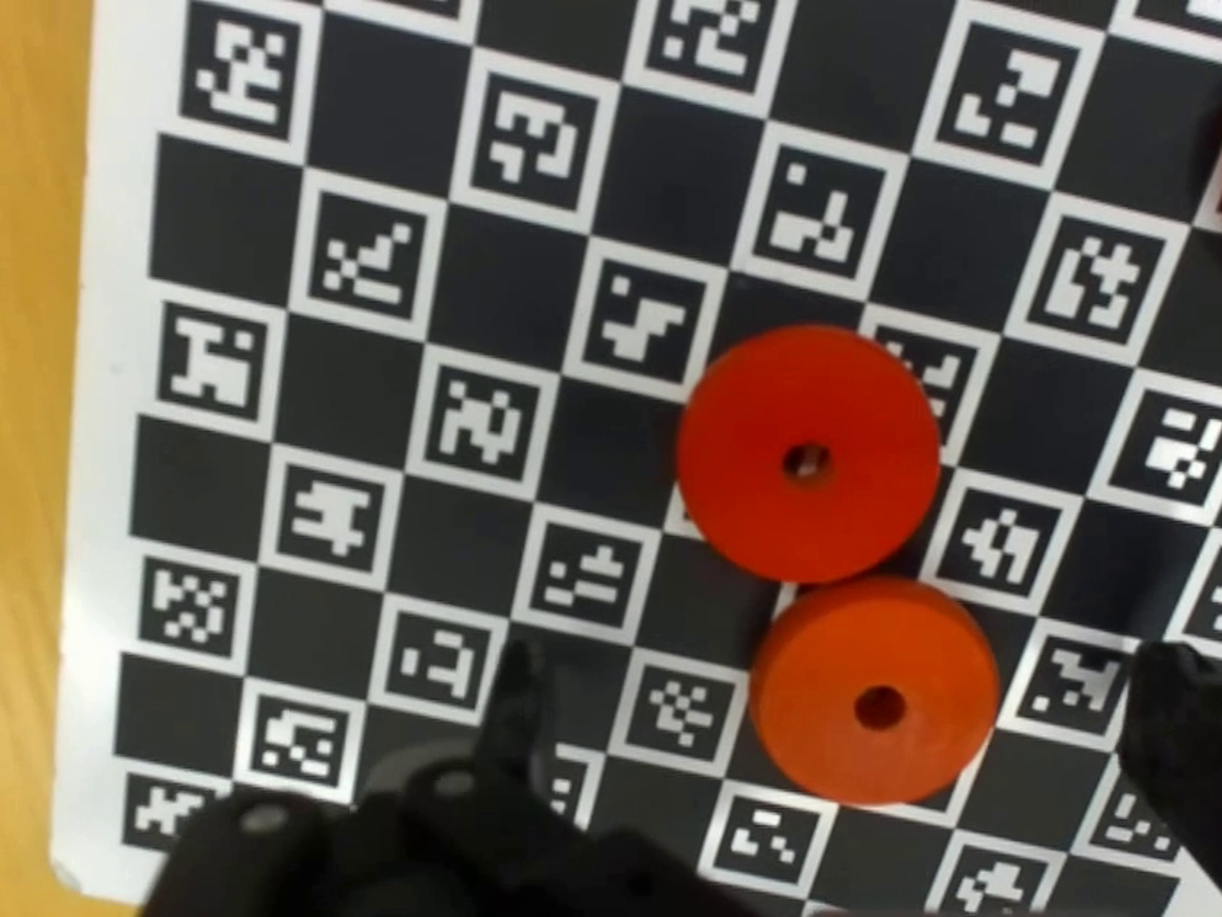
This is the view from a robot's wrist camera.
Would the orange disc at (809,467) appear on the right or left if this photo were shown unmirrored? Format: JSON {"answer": "right"}
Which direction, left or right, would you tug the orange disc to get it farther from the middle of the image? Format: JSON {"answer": "right"}
